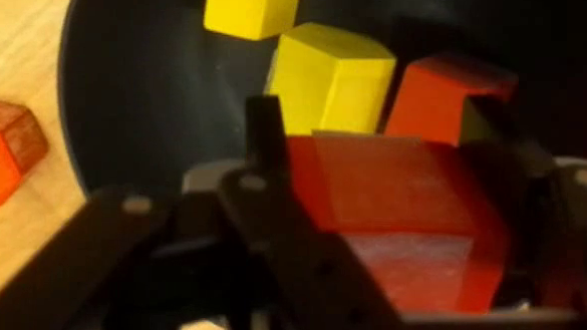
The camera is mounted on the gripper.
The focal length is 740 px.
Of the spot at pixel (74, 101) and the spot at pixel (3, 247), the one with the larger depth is the spot at pixel (3, 247).
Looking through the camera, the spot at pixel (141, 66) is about twenty-six centimetres away.
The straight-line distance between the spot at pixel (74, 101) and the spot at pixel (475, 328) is seventeen centimetres.
